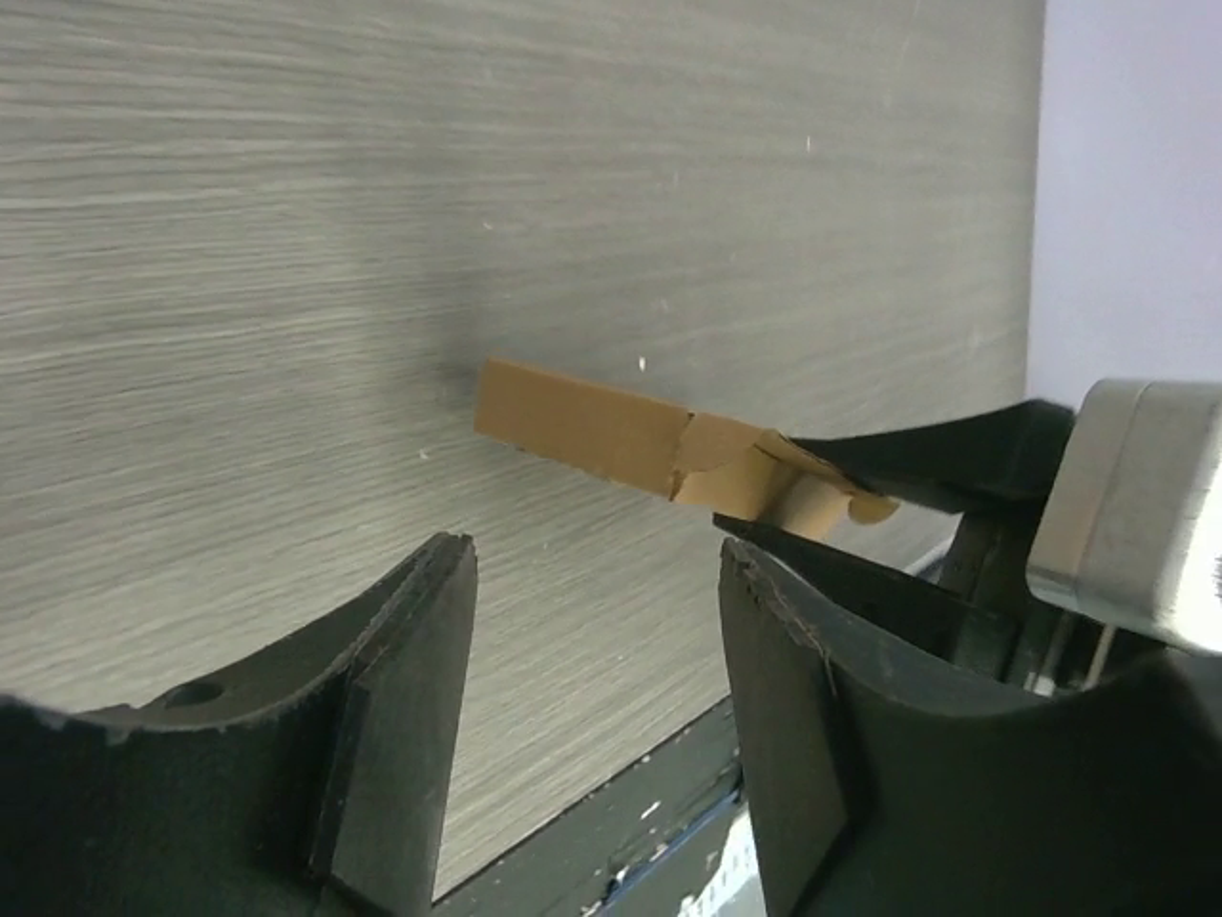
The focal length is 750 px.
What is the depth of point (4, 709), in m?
0.037
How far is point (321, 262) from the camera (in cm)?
23.0
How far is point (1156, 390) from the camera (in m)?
0.120
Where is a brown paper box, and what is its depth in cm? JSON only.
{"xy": [669, 449], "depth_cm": 20.4}
